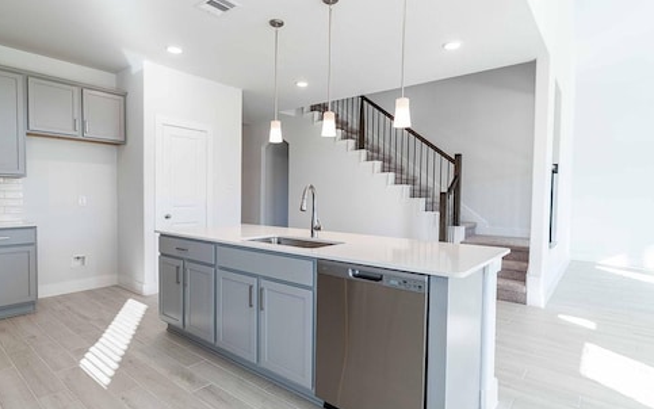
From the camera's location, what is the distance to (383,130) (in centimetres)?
715

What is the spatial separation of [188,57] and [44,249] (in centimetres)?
273

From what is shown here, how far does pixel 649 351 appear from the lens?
307 cm

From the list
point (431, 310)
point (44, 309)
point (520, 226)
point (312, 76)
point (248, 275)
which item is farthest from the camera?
point (520, 226)

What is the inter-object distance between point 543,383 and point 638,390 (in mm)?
564

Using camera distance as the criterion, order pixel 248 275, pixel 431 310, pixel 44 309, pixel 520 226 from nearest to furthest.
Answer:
pixel 431 310 < pixel 248 275 < pixel 44 309 < pixel 520 226

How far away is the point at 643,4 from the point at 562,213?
382cm

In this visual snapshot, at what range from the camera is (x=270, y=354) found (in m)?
2.27

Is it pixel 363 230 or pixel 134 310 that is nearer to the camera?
pixel 134 310

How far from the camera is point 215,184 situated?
5008mm

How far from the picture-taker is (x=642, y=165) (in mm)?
6411

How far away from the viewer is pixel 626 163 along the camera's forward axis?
6.51 m

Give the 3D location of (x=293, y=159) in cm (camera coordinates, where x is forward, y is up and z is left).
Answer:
(694, 86, 66)

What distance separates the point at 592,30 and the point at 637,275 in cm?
424

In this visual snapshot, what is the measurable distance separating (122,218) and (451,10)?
428 centimetres

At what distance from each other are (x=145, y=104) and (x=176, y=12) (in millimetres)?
1483

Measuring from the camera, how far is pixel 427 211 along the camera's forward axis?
5682 millimetres

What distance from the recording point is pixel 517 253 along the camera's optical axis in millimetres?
5078

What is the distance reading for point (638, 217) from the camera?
648cm

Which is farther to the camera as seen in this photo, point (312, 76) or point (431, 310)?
point (312, 76)

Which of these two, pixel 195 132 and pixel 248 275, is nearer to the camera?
pixel 248 275

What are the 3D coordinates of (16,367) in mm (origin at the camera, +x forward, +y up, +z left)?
(2424, -1135, 2161)

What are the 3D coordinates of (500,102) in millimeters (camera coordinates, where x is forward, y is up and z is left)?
(6229, 1696, -2856)
